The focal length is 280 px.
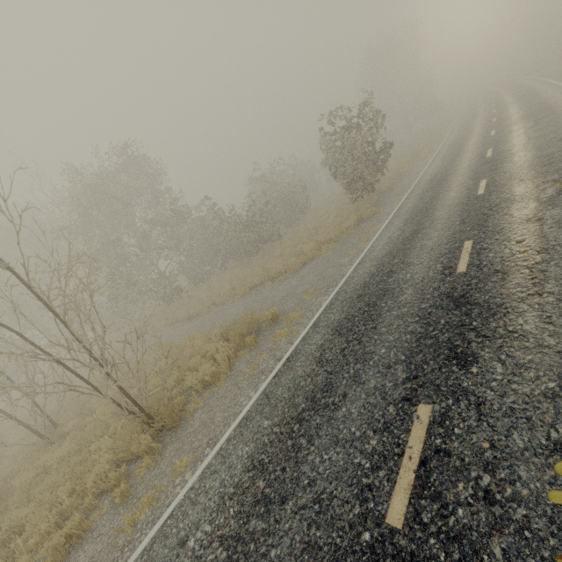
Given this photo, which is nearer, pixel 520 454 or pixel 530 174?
pixel 520 454

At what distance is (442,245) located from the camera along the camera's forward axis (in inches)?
298

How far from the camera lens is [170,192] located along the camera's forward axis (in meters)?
22.7

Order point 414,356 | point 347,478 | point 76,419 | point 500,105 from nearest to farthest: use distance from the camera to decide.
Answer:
point 347,478
point 414,356
point 76,419
point 500,105

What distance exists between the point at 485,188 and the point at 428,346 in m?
7.74

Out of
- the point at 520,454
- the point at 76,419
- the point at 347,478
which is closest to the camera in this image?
the point at 520,454

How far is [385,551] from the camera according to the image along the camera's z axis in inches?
107

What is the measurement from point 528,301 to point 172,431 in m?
7.99

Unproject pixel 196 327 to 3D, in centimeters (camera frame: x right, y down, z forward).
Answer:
(-460, 255, 1527)

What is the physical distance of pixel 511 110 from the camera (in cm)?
1942

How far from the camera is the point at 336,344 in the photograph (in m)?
6.23

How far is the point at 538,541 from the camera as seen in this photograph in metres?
2.29

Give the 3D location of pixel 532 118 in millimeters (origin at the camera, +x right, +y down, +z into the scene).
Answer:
(12989, -8410, 14508)

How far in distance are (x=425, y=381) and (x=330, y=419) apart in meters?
1.56

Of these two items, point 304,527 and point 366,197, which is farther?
point 366,197

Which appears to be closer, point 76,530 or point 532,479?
point 532,479

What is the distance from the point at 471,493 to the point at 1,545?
10.4 metres

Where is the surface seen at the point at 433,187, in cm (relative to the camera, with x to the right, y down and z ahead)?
(708, -435, 1306)

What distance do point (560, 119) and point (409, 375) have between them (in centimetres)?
1485

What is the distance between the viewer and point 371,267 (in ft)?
29.2

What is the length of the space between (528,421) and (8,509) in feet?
41.4

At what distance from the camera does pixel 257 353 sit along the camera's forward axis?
8406 mm
